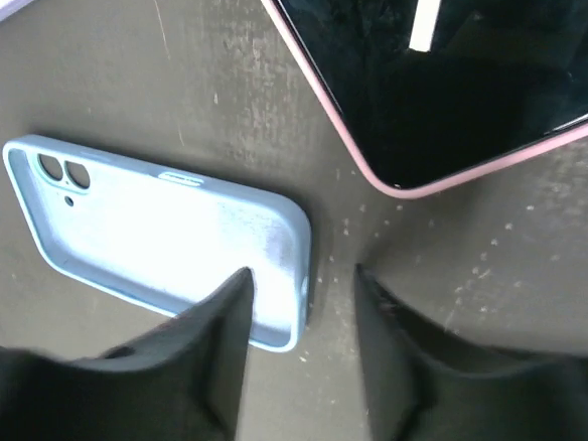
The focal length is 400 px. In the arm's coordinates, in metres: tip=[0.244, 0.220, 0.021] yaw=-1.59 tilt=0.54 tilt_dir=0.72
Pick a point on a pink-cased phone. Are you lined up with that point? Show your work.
Pink-cased phone: pixel (465, 78)
Spot straight below the gripper: (308, 269)
Gap right in the picture ≈ 0.045 m
Gap up in the picture ≈ 0.074 m
Picture right, in the arm's axes = (cos(yaw), sin(yaw)) = (cos(-1.59), sin(-1.59)) = (-0.019, -1.000)
Picture up, in the arm's axes = (-sin(yaw), cos(yaw)) = (1.000, -0.019)
Move = gap right × picture right + gap up × picture up = 0.045 × (-0.019, -1.000) + 0.074 × (1.000, -0.019) = (0.073, -0.046) m
New position = tip + move = (0.244, 0.220) + (0.073, -0.046) = (0.317, 0.174) m
Distance to move = √(0.073² + (-0.046)²) = 0.086 m
Lined up (within 0.02 m)? 0.086 ≥ 0.02, so no
